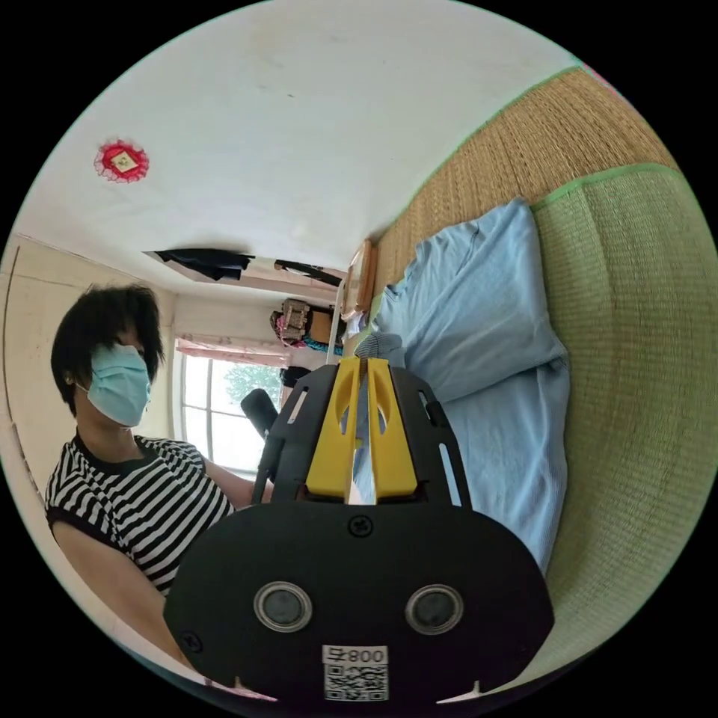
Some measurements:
Tell me the distance from the camera to the spot at (201, 318).
(A) 23.8 in
(B) 41.3 in
(C) 124.4 in
(D) 71.7 in
(C) 124.4 in

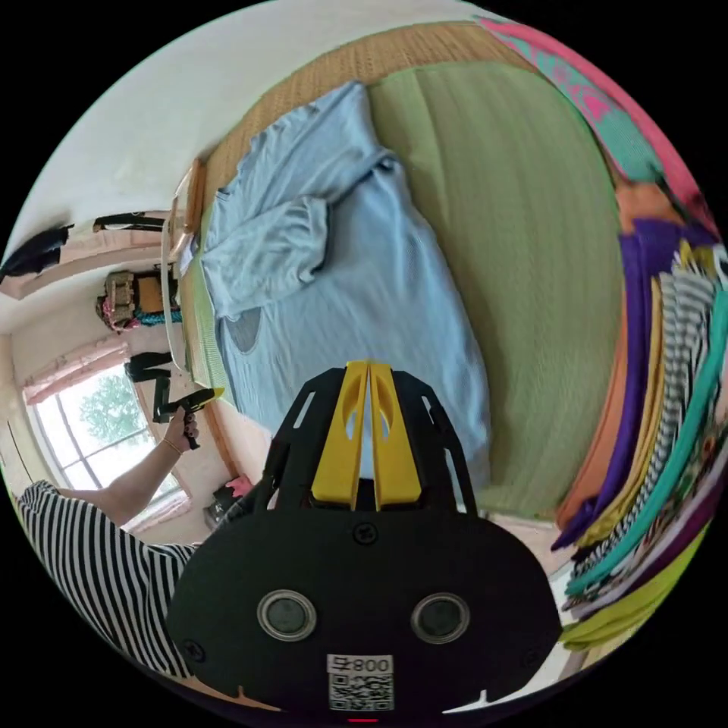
Tell me the distance from the camera to the spot at (508, 292).
(A) 11.6 in
(B) 7.5 in
(B) 7.5 in

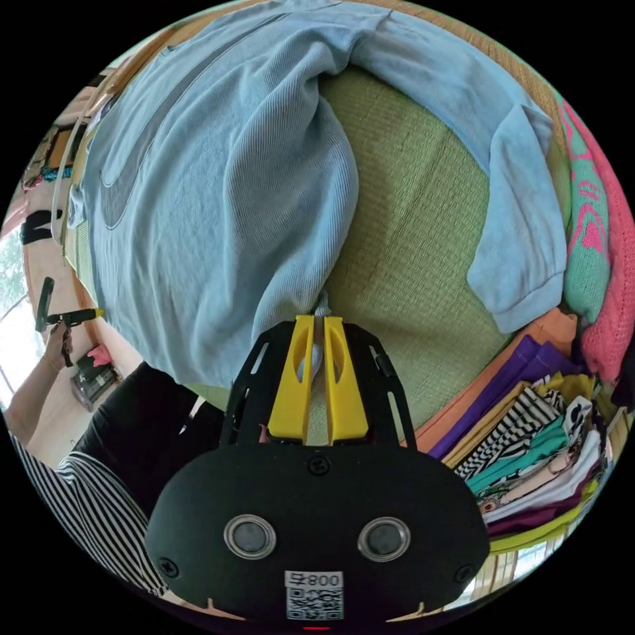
Tell me the distance from the camera to the spot at (299, 244).
(A) 8.2 in
(B) 4.8 in
(C) 13.9 in
(B) 4.8 in

